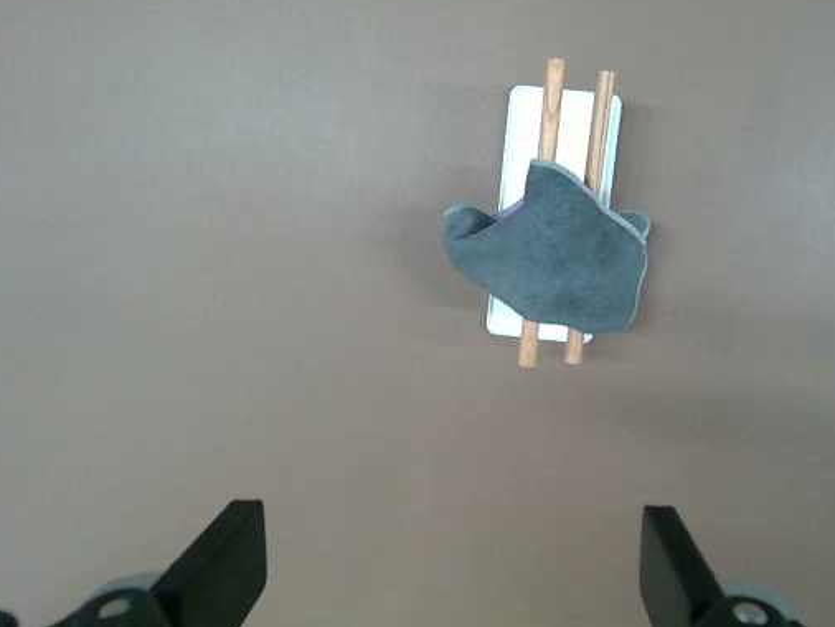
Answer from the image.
Q: Based on the wrist camera image, which vertical direction must the end effector shift to point directly at the wooden rod at pixel (553,70)? Return JSON. -> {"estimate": "up"}
What distance along the pointing axis separates the jaws from the wooden rod at pixel (553,70)? Report lengths in centimeters. Return JSON. -> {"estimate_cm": 34.0}
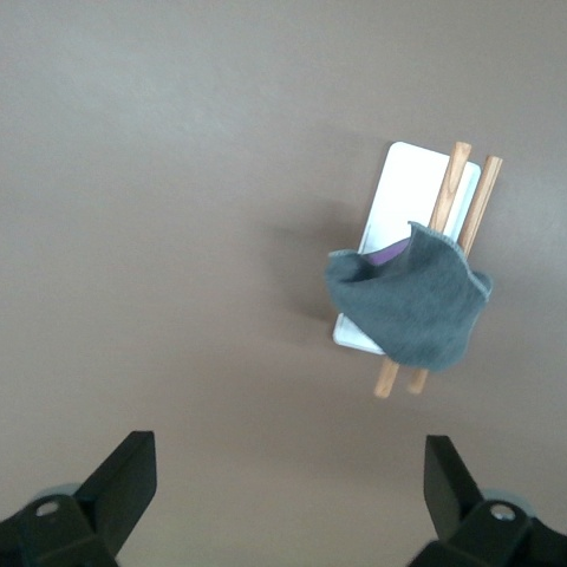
Q: Based on the wrist camera image, which vertical direction must the end effector shift to point directly at the cloth at pixel (412,294)? Return JSON. -> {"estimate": "up"}
What distance along the pointing axis separates the jaws from the cloth at pixel (412,294)? Report lengths in centimeters. Return JSON. -> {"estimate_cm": 23.9}
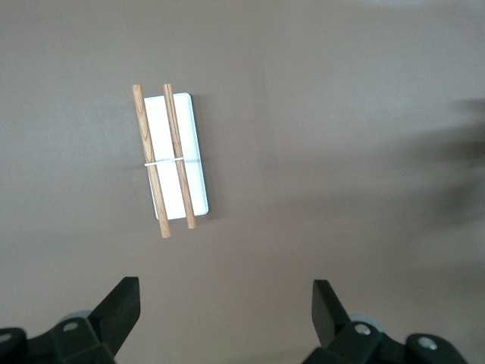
Q: Based on the wrist camera image, which vertical direction must the end effector shift to point directly at the wooden rod at pixel (148,152)? Return JSON. -> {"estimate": "up"}
What distance along the pointing axis separates the jaws from the wooden rod at pixel (148,152)? Report lengths in centimeters. Return JSON. -> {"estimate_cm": 29.6}
